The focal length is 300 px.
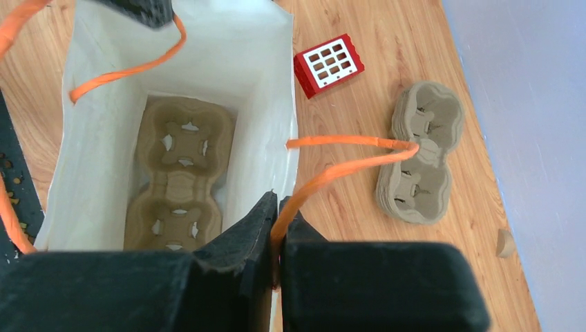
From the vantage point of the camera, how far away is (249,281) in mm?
68

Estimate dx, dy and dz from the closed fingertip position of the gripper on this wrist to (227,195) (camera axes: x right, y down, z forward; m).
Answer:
(-0.075, 0.022, 0.232)

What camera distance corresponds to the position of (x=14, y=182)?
0.345 metres

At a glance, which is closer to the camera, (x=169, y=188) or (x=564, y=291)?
(x=169, y=188)

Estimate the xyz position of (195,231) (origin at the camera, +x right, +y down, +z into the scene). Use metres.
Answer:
(-0.118, 0.084, 0.370)

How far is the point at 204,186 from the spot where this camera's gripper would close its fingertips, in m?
0.241

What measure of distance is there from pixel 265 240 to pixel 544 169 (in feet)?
1.950

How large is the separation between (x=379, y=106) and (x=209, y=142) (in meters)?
0.291

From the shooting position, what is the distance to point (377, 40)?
0.512m

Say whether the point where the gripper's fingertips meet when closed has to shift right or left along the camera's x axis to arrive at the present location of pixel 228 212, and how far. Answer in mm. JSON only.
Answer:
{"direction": "left", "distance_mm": 70}

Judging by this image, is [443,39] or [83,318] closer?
[83,318]

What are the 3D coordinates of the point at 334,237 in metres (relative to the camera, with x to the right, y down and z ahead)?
(0.068, 0.113, 0.458)

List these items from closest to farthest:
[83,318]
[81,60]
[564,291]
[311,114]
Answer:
[83,318] → [81,60] → [311,114] → [564,291]

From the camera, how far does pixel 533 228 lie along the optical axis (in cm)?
54.0

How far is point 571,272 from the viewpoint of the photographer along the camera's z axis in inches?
19.92

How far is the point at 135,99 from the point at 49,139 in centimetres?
12.4

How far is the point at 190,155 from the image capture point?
37.8 centimetres

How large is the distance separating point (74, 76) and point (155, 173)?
174 mm

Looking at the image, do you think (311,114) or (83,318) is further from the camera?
(311,114)

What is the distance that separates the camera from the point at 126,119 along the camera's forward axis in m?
0.310

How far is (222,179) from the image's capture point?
388 millimetres

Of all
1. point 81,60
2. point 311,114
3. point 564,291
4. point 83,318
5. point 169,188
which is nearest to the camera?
point 83,318

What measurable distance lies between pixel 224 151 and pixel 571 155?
526mm

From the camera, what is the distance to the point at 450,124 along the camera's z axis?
1.503ft

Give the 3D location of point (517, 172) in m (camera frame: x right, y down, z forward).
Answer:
(0.414, 0.015, 0.535)

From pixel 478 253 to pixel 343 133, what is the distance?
1.144 ft

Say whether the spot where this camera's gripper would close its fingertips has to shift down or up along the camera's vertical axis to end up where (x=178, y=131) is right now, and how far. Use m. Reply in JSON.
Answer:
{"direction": "up", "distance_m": 0.060}
